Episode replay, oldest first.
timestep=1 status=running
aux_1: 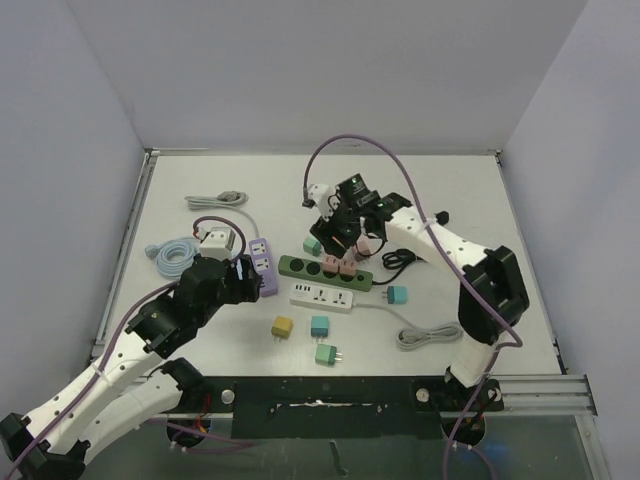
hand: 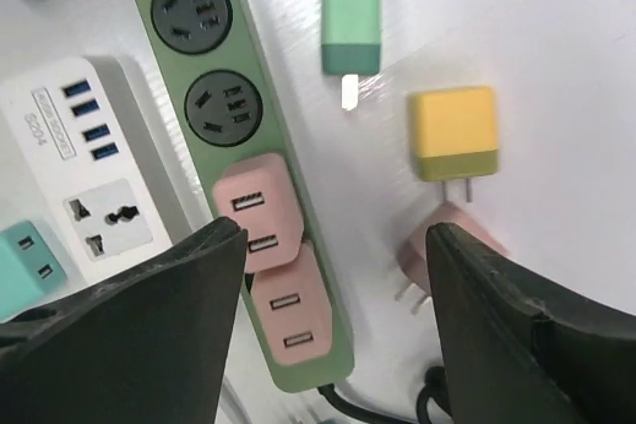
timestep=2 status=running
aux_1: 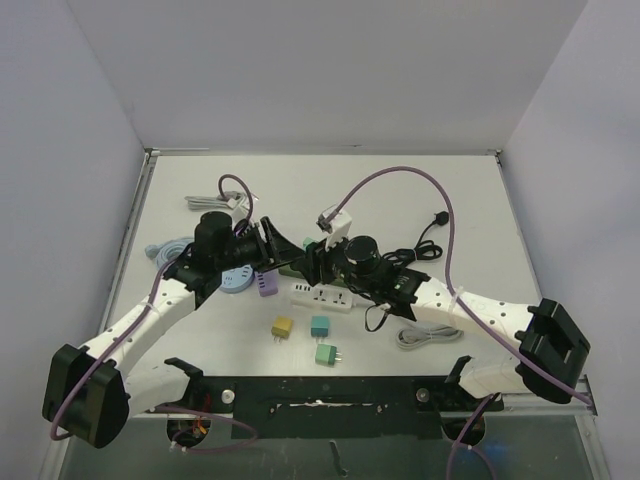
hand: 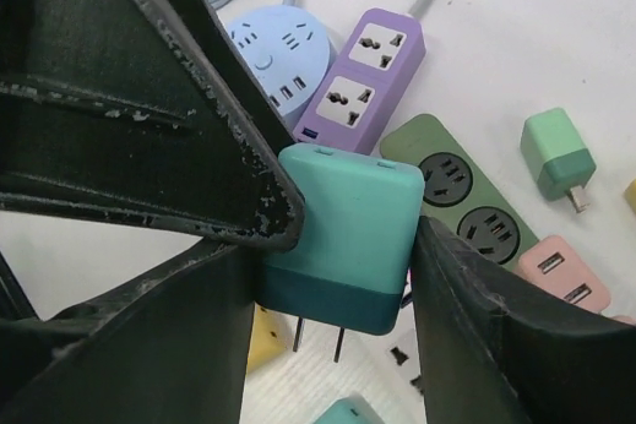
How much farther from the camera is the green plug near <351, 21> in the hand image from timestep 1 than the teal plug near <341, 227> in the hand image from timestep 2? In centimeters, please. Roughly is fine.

9 cm.

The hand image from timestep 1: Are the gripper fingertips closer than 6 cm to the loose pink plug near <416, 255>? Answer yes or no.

No.

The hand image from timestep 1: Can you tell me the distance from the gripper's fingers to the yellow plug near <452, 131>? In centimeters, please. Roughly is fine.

11 cm.

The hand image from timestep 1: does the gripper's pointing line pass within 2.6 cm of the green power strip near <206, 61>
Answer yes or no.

No.

